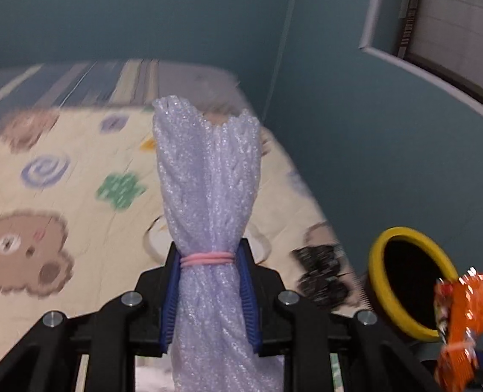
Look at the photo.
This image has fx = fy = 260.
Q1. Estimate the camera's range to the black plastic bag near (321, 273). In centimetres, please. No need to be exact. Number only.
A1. 38

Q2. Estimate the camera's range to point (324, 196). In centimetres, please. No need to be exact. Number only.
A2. 118

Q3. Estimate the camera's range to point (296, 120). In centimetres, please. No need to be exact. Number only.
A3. 142

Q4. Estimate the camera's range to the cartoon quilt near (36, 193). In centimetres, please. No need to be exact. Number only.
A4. 40

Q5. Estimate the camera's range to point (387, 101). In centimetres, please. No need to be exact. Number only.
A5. 78

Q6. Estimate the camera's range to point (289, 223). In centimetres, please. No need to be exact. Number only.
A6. 49

